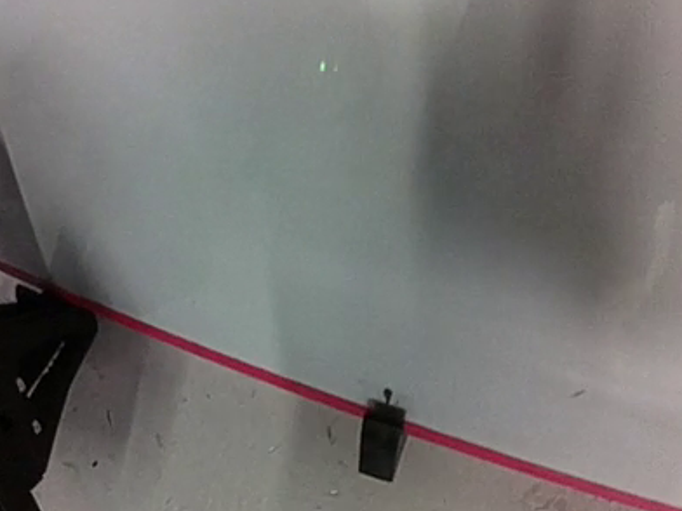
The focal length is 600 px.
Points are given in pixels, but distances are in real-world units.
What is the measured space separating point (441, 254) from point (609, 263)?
4.6cm

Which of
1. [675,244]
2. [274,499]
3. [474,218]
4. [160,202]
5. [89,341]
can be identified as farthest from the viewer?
[89,341]

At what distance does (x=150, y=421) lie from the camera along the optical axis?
0.244 metres

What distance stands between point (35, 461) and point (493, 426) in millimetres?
172

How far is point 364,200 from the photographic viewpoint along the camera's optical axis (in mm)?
162

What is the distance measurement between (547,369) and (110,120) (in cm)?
15.8

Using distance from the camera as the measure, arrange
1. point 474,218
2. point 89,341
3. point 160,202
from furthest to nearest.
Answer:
point 89,341 → point 160,202 → point 474,218

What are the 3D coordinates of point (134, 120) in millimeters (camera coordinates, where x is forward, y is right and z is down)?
(177, -64, -43)

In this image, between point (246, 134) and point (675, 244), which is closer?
point (675, 244)

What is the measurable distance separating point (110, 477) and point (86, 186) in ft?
0.422

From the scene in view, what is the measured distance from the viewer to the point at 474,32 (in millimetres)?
121

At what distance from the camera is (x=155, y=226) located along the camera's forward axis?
206 mm

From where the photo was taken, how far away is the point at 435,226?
6.20 inches

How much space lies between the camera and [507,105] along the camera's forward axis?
128 mm

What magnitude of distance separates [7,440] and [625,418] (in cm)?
20.4

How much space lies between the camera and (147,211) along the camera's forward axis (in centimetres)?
20.2

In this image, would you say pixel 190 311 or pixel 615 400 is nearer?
pixel 615 400

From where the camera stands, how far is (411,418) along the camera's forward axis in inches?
8.41

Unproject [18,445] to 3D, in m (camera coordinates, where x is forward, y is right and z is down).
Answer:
(0.185, -0.116, 0.067)

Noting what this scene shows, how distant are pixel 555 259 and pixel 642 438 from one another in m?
0.077

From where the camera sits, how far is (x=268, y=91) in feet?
0.497

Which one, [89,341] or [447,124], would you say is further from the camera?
[89,341]

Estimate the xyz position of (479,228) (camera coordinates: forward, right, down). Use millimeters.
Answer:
(152, 36, -7)
